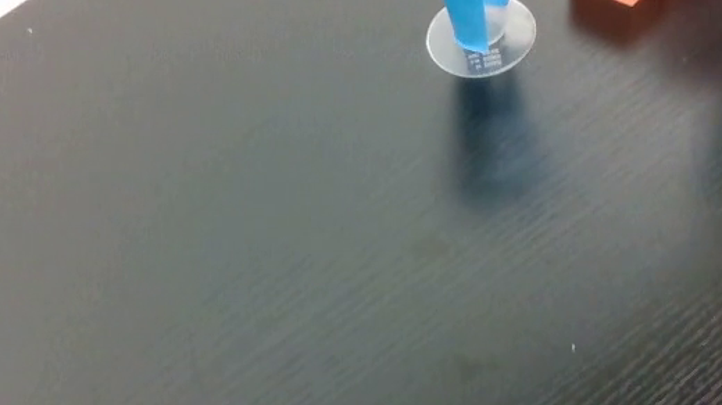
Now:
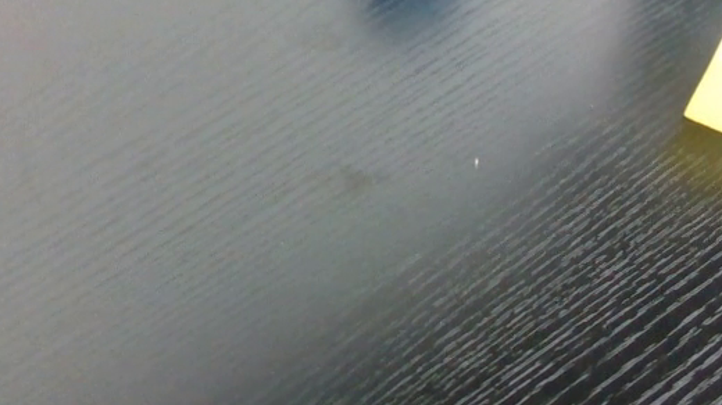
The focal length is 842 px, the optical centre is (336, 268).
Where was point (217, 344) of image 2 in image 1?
out of view
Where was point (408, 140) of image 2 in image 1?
[512, 330]
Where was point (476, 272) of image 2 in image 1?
out of view
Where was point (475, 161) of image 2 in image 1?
[572, 346]
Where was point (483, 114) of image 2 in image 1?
[575, 304]
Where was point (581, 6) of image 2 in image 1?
[651, 205]
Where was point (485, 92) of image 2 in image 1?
[575, 285]
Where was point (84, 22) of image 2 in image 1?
[234, 243]
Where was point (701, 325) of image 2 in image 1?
out of view
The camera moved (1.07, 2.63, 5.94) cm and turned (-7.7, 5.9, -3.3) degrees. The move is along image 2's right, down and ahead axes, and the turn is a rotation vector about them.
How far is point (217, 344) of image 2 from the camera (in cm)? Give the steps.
Match in image 1: out of view, so can't triangulate
Estimated depth: about 27.0 cm
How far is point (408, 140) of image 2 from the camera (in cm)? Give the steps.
Match in image 1: (512, 330)
Lens distortion: small
Corrected for the turn = (512, 330) rotated by (7.7, -5.9, 3.3) degrees = (422, 224)
Disparity in y = 224 - 140 = 84 px
Pixels from centre = 224 - 268 = -44 px
Depth = (focal length * move down - pixels from centre * move ahead) / disparity = (842 * 2.63 - (-44) * 5.94) / 84 = (2214.46 - (-261.36)) / 84 = 2475.82 / 84 = 29.5 cm
